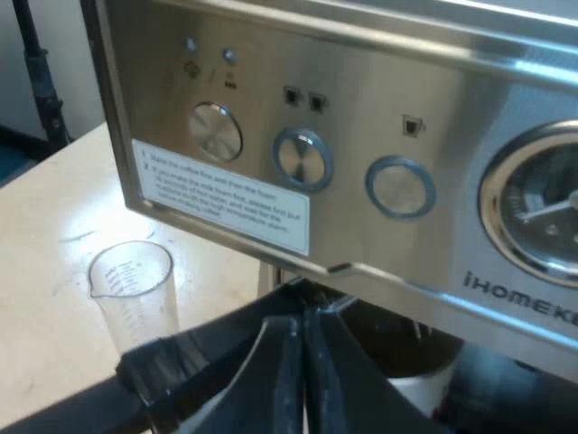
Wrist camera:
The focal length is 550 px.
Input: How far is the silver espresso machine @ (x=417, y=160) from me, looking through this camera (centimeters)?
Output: 15 cm.
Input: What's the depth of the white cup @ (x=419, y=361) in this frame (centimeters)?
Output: 26 cm.
